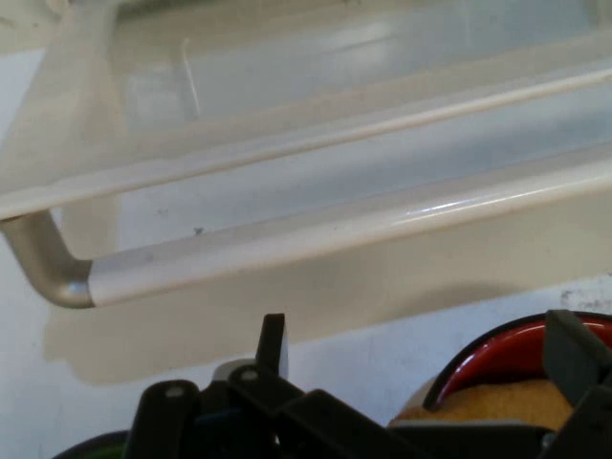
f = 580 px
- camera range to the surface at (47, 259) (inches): 9
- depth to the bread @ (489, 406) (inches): 10
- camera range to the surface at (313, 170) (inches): 16
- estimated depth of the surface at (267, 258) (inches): 10
